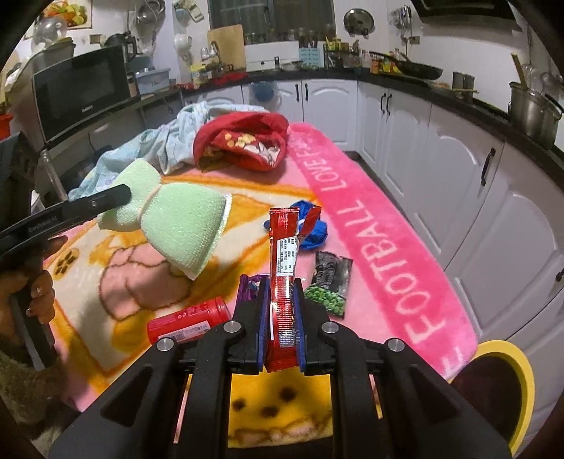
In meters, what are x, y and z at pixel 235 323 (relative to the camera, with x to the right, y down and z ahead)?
(-0.017, 0.036, 0.079)

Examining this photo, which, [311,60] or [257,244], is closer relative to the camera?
[257,244]

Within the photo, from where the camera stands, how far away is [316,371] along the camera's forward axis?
0.07 meters

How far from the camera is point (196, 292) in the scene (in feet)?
0.79

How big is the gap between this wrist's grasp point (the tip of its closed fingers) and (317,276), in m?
0.11

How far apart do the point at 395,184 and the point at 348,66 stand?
1.24 metres

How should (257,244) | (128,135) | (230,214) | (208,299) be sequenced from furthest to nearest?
1. (128,135)
2. (230,214)
3. (257,244)
4. (208,299)

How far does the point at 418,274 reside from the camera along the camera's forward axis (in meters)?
0.23

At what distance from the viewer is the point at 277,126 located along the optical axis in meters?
0.44

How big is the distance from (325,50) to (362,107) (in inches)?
31.25

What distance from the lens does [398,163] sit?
39.76 inches

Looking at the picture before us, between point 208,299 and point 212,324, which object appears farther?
point 208,299

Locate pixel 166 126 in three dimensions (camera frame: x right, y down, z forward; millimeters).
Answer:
(-325, -301, 505)

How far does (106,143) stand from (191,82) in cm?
108.2

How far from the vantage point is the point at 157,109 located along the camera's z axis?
1.22 metres

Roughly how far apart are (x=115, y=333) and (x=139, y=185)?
0.19 m

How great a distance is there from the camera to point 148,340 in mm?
191

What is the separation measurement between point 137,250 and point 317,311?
32.5 centimetres

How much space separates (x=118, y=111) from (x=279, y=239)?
99.2 cm

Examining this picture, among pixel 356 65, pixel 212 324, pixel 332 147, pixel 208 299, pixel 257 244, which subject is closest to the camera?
pixel 212 324

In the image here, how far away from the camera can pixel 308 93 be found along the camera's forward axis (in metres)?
1.29

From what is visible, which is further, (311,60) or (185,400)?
(311,60)

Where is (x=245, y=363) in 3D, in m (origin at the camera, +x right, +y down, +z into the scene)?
(-0.012, 0.045, 0.064)

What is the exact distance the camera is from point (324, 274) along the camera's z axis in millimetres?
225

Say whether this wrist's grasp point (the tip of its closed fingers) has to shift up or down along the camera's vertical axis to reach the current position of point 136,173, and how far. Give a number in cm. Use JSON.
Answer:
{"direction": "up", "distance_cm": 9.3}

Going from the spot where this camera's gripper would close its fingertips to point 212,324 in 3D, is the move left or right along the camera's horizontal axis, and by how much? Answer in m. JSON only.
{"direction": "left", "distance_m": 0.066}

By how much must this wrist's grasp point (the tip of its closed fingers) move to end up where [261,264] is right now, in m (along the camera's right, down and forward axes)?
(-0.025, 0.004, 0.138)
